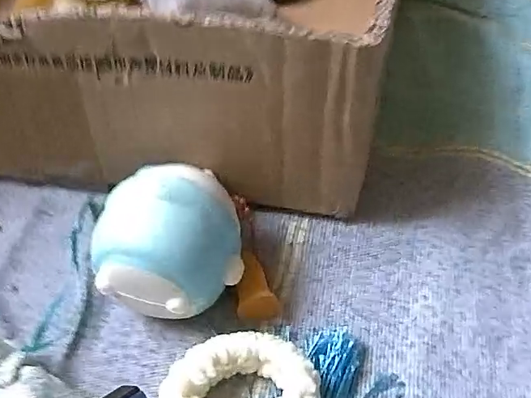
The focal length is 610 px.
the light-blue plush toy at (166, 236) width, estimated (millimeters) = 46
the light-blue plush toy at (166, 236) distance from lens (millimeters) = 167
